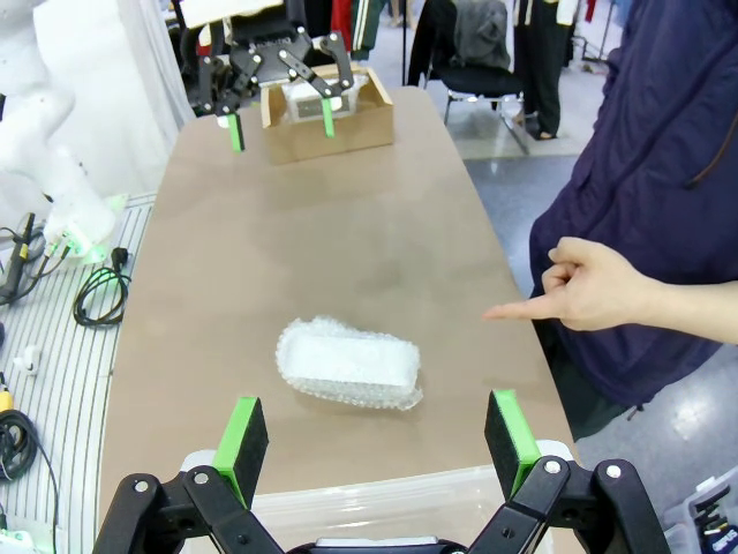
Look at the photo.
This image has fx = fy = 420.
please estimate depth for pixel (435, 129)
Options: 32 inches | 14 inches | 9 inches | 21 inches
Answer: 32 inches
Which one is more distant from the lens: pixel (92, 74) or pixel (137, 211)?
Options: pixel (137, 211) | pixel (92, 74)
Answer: pixel (92, 74)
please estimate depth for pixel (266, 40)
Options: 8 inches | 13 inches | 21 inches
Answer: 13 inches
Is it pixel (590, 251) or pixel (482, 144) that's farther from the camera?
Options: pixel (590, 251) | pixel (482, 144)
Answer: pixel (482, 144)
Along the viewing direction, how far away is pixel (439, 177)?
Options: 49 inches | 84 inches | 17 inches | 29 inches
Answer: 29 inches
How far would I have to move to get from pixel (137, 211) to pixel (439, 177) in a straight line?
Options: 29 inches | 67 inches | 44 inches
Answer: 29 inches
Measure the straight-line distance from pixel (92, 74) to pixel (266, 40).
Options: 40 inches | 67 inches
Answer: 67 inches
